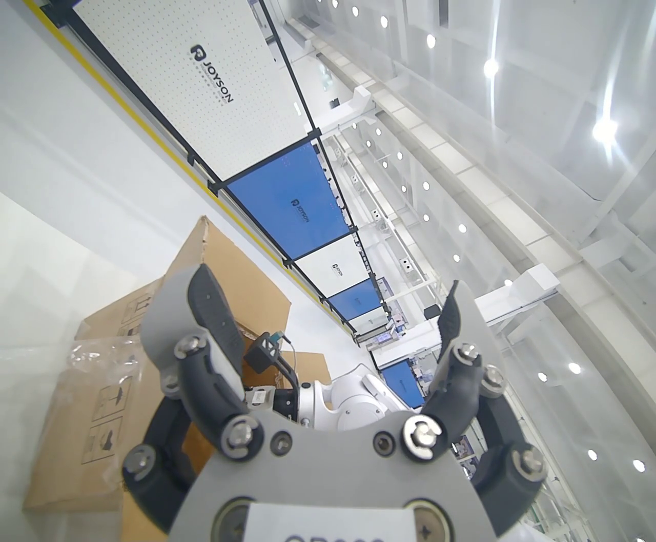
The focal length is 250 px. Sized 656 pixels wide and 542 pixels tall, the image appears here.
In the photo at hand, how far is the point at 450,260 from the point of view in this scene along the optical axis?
9.37 meters

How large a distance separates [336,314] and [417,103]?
30.315 feet

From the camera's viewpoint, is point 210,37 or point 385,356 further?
point 385,356

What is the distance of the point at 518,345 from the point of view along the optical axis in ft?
27.32

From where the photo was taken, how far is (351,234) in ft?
11.34

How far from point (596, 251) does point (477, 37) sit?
6458 mm

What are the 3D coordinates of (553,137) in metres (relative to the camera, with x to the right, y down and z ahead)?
(5.482, -3.347, 5.703)

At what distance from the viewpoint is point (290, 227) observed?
119.40 inches

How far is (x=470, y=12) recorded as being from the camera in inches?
230.57

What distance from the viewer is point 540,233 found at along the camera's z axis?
21.804ft

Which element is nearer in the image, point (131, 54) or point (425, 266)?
point (131, 54)

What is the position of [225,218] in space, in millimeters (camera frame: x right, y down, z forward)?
(-1047, -506, 2349)

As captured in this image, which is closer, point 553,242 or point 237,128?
point 237,128

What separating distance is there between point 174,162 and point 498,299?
26.229ft

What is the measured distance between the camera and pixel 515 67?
18.555 feet

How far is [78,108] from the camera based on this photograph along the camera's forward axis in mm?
1185

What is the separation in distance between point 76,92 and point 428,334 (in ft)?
26.48
